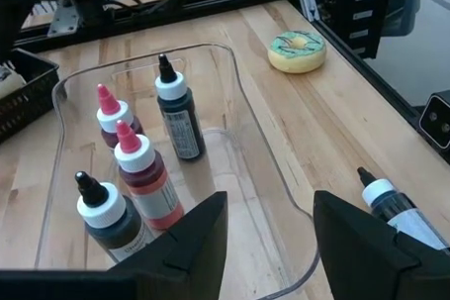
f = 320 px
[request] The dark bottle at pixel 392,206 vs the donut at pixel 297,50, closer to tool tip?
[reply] I'd say the dark bottle.
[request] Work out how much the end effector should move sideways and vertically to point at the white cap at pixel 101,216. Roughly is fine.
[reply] 103 millimetres left and 57 millimetres down, then it's aligned.
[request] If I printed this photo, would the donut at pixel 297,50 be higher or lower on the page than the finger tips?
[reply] The donut at pixel 297,50 is higher in the photo.
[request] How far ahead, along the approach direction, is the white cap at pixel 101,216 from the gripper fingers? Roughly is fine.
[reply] It's 81 millimetres.
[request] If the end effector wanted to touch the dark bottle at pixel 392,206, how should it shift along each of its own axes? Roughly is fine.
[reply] The TCP reaches the dark bottle at pixel 392,206 after a tool-frame translation of 111 millimetres right, 80 millimetres down and 133 millimetres forward.
